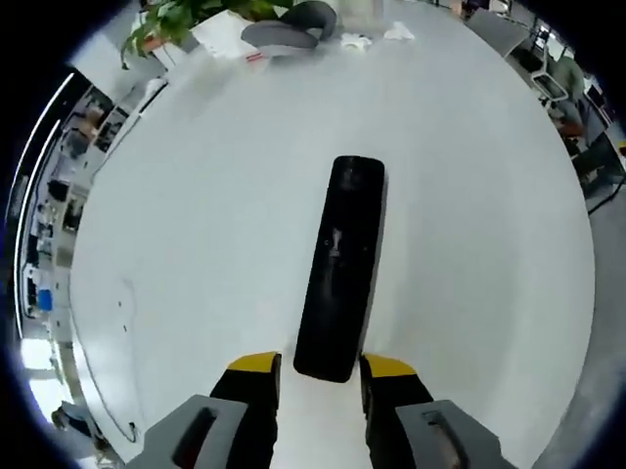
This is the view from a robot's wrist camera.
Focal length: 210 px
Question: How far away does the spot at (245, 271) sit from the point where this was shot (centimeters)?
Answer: 15.2 centimeters

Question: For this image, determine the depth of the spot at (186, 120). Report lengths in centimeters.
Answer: 21.9 centimeters

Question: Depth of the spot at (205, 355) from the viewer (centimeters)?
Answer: 14.3 centimeters

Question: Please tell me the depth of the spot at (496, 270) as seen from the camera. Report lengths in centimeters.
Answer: 12.0 centimeters

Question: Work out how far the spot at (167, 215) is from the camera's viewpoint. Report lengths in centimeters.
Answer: 18.1 centimeters

